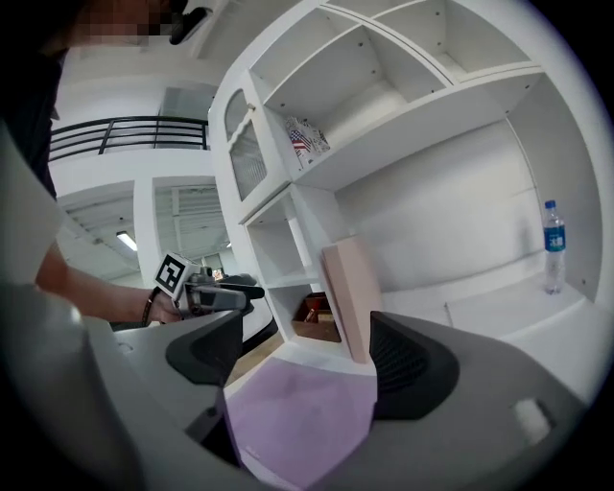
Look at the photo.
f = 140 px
> Straight-line distance, the spot at column 278, row 216 to the spot at column 271, row 177?
[a] 37.1 centimetres
[b] 19.1 centimetres
[c] 72.0 centimetres
[d] 9.8 centimetres
[b]
> i need the depth for the spot at column 271, row 177
[a] 16.1 centimetres
[b] 36.8 centimetres
[c] 24.3 centimetres
[b]
> How far does the spot at column 329, row 198 lie from the point of view of this shot?
[a] 47.6 centimetres
[b] 166.6 centimetres
[c] 89.0 centimetres
[a]
> Is distance camera to the spot at column 360, row 197 smaller than 100 centimetres?
[a] Yes
[b] No
[a]
> What is the distance between the camera and the spot at column 278, row 216?
[a] 35.2 centimetres
[b] 54.4 centimetres
[c] 84.1 centimetres
[b]
> How far off is the spot at column 333, row 216 from whoever took this picture?
[a] 45.6 centimetres
[b] 21.8 centimetres
[a]
